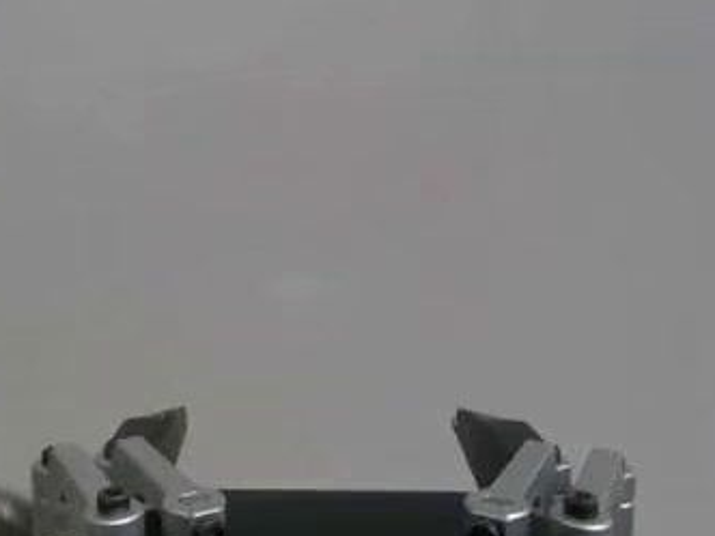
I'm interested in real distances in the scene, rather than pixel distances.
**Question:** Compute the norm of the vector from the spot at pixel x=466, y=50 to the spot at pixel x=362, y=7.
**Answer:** 0.079 meters

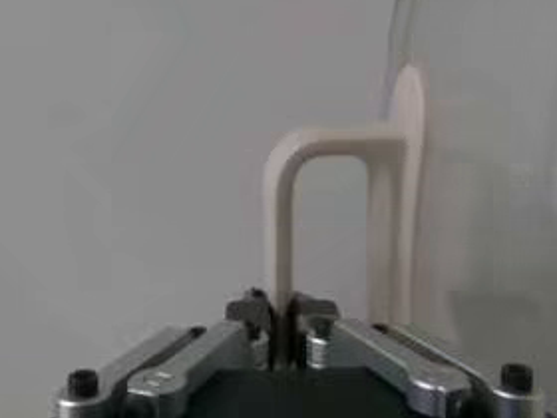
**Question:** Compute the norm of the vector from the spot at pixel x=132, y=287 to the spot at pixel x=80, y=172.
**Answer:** 0.125 meters

